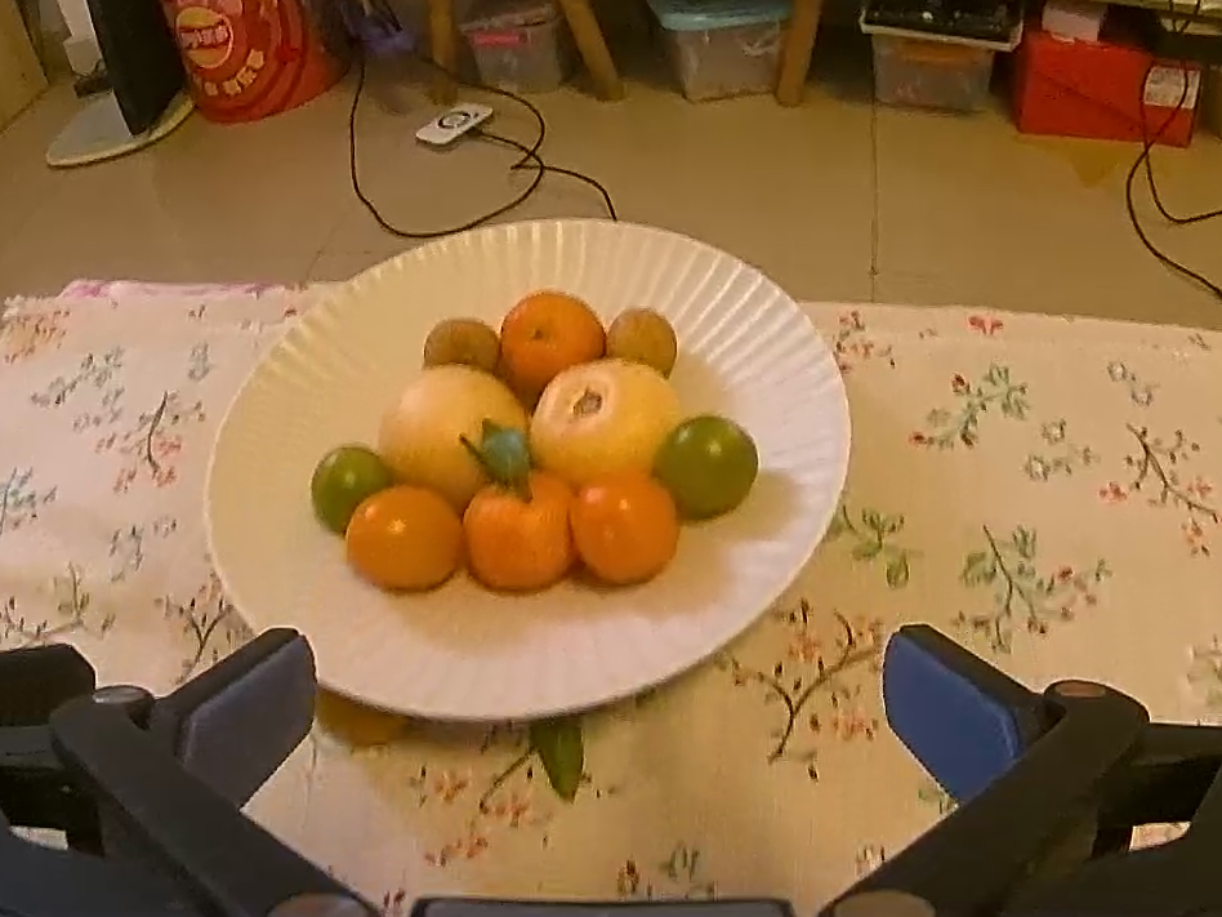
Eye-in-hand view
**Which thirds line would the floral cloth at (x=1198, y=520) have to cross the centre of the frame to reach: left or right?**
left

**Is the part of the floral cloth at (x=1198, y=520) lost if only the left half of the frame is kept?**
yes

